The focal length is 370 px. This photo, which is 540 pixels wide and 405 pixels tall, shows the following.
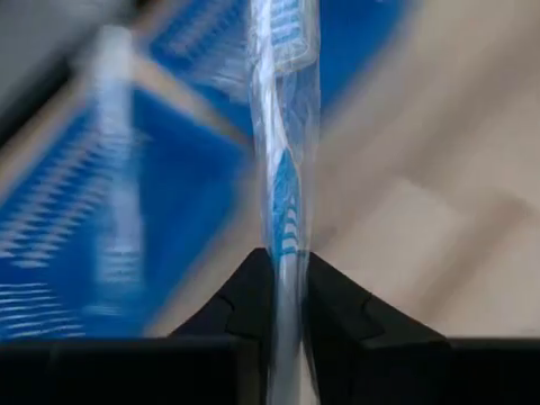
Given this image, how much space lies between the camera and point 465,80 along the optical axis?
9.08 inches

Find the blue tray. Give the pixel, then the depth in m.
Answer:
[56,225], 0.228 m

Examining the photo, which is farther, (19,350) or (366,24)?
(366,24)

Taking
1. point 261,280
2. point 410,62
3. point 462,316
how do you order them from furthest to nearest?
point 410,62
point 462,316
point 261,280

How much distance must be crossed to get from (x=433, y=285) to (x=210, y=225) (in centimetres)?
13.0

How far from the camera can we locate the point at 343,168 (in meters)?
0.227

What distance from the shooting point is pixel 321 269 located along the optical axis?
9.0 centimetres

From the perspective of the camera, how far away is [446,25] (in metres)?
0.246

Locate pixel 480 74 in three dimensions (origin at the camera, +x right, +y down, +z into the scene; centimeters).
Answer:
(12.9, -7.8, 23.0)

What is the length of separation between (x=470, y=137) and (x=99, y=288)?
0.811 ft

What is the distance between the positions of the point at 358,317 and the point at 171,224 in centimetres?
18.7

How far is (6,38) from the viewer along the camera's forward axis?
0.328 metres

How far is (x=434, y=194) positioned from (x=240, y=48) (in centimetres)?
16.0

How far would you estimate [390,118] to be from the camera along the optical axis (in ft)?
0.761

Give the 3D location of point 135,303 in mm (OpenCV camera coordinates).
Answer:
(-85, 63, 223)

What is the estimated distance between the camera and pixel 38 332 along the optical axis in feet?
0.637

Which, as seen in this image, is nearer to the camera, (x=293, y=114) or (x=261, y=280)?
(x=261, y=280)

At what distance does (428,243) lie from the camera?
0.204 metres
